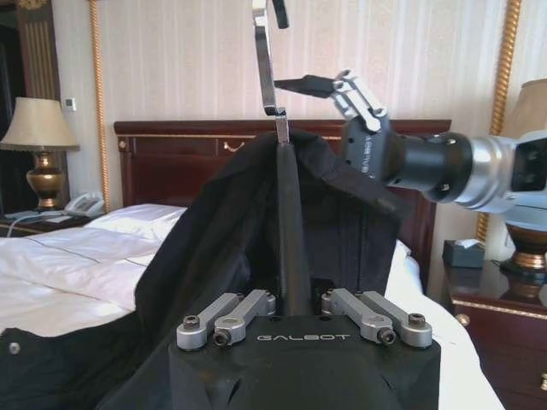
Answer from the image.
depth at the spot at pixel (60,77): 2.4 m
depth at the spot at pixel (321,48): 1.7 m
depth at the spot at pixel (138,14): 2.1 m
